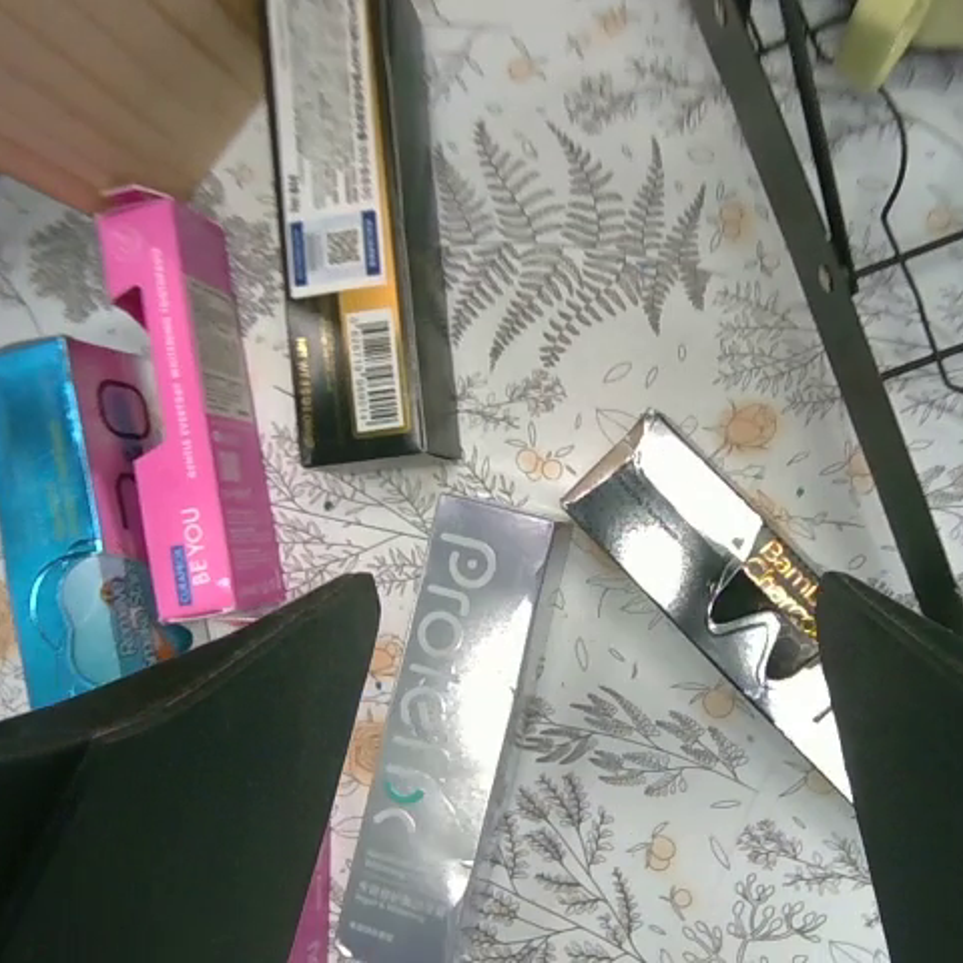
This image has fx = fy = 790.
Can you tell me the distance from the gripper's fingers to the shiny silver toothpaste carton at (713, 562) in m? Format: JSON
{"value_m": 0.119}

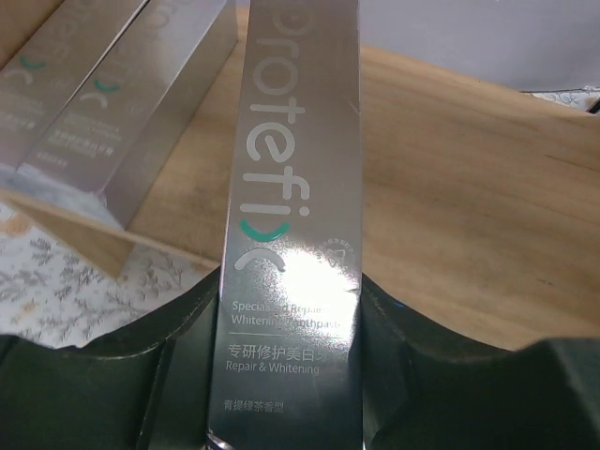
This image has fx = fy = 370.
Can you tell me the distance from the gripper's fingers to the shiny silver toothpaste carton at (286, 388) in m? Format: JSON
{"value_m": 0.055}

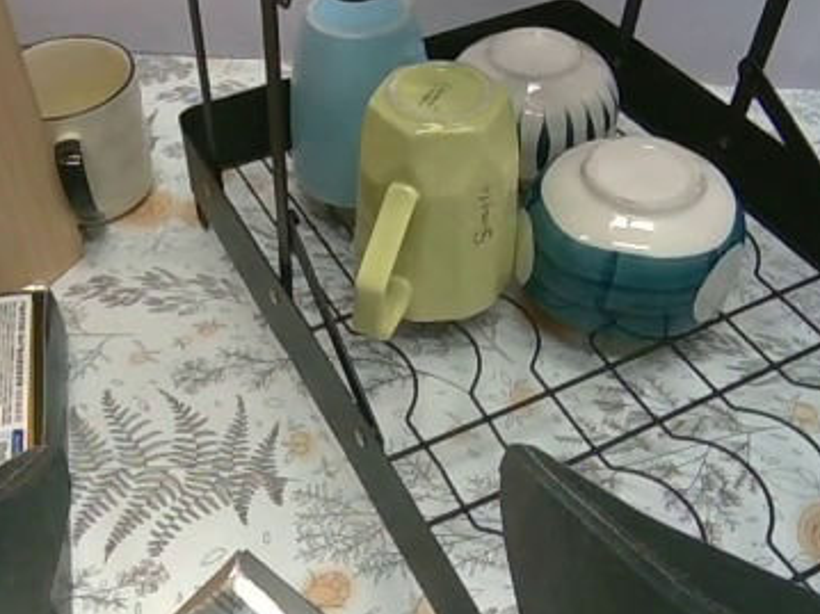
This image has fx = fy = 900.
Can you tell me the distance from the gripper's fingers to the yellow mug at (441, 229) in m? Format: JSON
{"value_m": 0.287}

